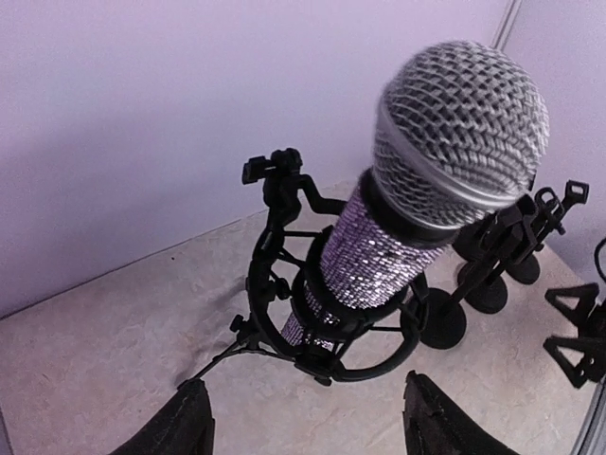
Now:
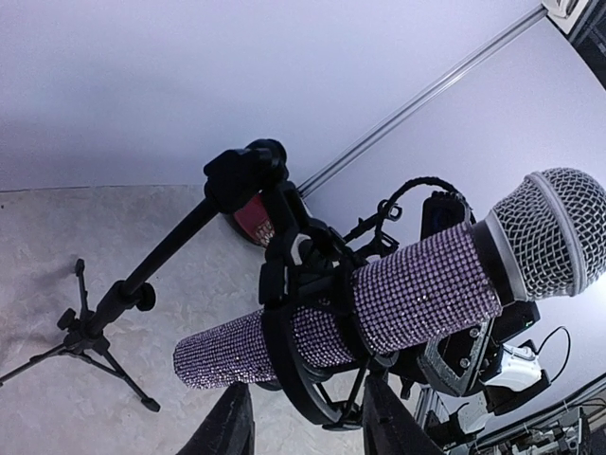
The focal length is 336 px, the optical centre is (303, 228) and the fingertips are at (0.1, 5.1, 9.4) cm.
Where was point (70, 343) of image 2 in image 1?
[241, 339]
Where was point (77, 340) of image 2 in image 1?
[245, 336]
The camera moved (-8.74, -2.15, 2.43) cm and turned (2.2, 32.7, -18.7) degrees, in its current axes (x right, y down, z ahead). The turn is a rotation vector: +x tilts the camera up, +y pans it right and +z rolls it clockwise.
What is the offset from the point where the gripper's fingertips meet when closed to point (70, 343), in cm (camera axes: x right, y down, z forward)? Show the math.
Match in image 1: (241, 339)
Lens distortion: too large to triangulate
Estimated depth ≈ 22.8 cm
Right of the camera ≈ -20.1 cm
Down from the camera ≈ 9.9 cm
From the fingertips = (right, down, depth) - fingertips = (-20.1, 9.9, 22.8) - (0.1, 5.1, 9.4) = (-20.2, 4.8, 13.4) cm
Between the fingers? no
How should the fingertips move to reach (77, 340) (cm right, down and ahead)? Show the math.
Match in image 1: (245, 336)
Lens distortion: too large to triangulate
Estimated depth ≈ 23.0 cm
Right of the camera ≈ -19.4 cm
Down from the camera ≈ 9.6 cm
From the fingertips = (right, down, depth) - fingertips = (-19.4, 9.6, 23.0) - (0.1, 5.1, 9.4) = (-19.5, 4.5, 13.6) cm
Between the fingers? no
